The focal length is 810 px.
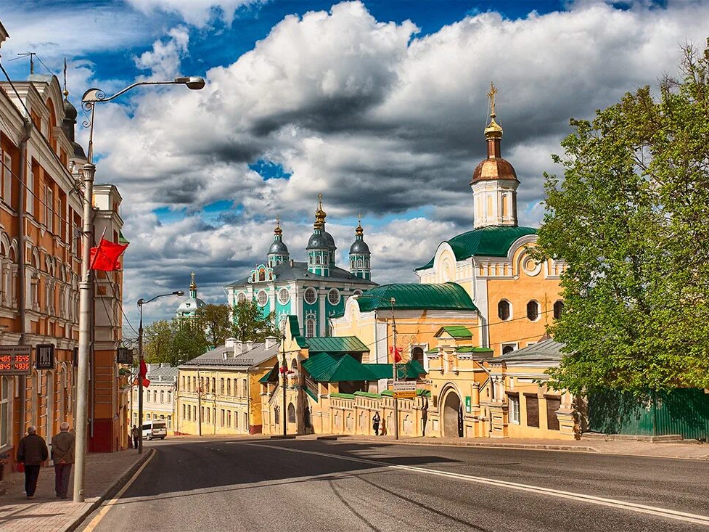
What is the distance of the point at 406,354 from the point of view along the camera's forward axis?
199 feet

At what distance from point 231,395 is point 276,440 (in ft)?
69.2

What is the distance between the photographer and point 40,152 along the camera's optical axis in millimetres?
23332

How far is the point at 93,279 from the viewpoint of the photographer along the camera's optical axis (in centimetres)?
3342

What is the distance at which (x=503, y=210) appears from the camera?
6675 centimetres

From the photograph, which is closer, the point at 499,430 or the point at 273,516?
the point at 273,516

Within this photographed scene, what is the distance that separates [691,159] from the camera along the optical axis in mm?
24700

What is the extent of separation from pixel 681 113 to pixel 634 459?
11.4m

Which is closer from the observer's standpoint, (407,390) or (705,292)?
(705,292)

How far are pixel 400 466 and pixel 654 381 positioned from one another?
10.7 metres

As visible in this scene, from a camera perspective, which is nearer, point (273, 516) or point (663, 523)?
point (663, 523)

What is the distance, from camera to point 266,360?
66684mm

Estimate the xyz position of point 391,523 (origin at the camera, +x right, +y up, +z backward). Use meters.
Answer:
(0.49, -3.39, -10.67)

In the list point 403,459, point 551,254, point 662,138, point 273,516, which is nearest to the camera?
point 273,516

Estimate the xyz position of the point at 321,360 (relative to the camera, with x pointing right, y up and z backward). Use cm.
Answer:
(-234, -677, -5823)

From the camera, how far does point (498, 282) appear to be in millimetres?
63423

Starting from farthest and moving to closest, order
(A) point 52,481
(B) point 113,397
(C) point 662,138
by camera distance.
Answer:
1. (B) point 113,397
2. (C) point 662,138
3. (A) point 52,481

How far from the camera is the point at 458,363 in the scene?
37.6 metres

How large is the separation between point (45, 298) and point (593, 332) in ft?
58.6

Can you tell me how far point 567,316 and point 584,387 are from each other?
9.63 ft

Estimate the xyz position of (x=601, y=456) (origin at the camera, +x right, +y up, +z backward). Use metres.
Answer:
(6.34, -4.89, -20.67)

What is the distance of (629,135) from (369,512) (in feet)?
65.3

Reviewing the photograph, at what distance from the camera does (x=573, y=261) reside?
29.1 metres
